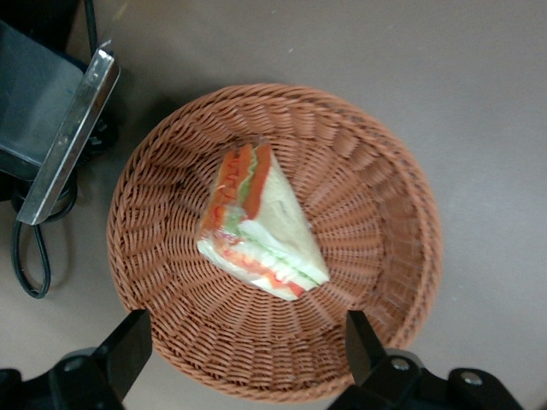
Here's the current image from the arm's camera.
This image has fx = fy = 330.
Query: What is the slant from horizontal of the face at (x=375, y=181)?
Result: around 62°
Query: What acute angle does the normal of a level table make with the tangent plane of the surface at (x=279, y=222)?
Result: around 11°
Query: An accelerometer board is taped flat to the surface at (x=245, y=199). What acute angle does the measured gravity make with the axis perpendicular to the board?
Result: around 69°
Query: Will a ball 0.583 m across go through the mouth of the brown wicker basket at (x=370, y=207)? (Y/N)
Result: N
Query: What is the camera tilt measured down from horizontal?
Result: around 76°
